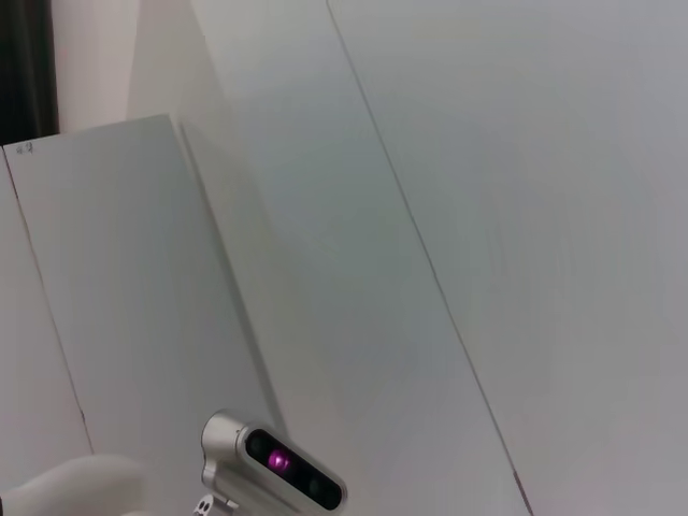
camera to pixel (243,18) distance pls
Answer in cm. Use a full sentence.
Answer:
The camera sees pixel (243,18) at a depth of 96.2 cm.
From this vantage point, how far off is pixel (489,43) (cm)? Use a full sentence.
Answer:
The range from the camera to pixel (489,43) is 55.1 cm.
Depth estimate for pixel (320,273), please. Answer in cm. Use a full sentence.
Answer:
The estimated depth of pixel (320,273) from the camera is 92.7 cm.
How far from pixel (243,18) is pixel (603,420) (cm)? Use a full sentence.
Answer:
The Euclidean distance from pixel (603,420) to pixel (243,18) measures 74.1 cm.
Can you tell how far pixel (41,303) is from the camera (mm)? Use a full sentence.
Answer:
The camera sees pixel (41,303) at a depth of 1338 mm.
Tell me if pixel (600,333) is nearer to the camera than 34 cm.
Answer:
No.
